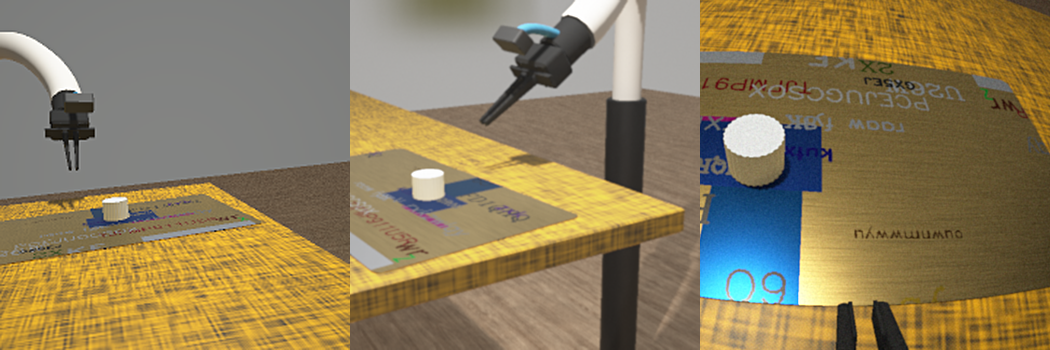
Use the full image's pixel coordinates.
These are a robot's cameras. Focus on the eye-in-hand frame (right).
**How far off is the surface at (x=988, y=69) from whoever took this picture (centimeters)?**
36.6 cm.

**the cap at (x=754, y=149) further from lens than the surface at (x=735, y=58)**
No.

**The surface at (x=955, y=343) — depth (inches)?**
6.3 in.

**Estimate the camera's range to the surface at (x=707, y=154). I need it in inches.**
7.9 in.

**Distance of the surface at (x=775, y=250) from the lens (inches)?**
6.7 in.

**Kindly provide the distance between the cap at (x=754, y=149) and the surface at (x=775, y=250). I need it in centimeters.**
5.9 cm.

